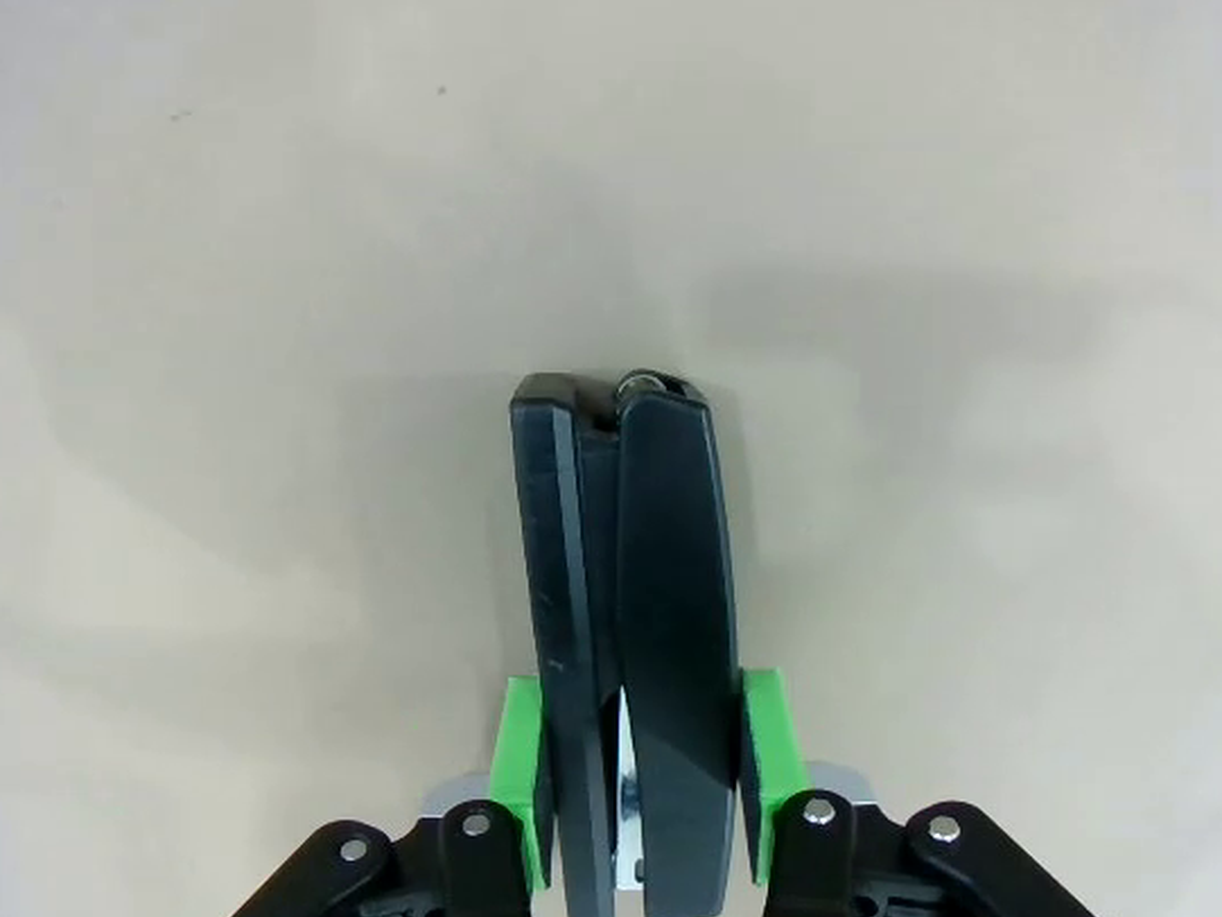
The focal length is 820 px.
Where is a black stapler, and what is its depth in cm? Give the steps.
Location: (631, 613)
Endpoints: (539, 665), (734, 642)
Span in the image = √((734 - 539)² + (665 - 642)²) = 196 px
True span ≈ 3.2 cm
Depth = focal length · true span / span in the image = 820 · 3.2 / 196 = 13.4 cm
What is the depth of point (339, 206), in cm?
14.8
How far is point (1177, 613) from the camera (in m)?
0.164
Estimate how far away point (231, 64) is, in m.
0.140
